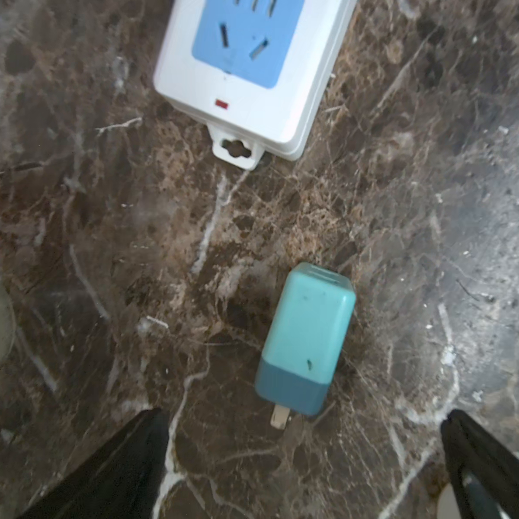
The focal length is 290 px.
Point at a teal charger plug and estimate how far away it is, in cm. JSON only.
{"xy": [313, 314], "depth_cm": 10.1}
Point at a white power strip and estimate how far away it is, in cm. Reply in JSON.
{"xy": [247, 55], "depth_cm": 10.4}
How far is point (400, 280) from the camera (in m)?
0.137
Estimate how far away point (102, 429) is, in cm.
16.3
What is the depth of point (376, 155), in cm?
13.2
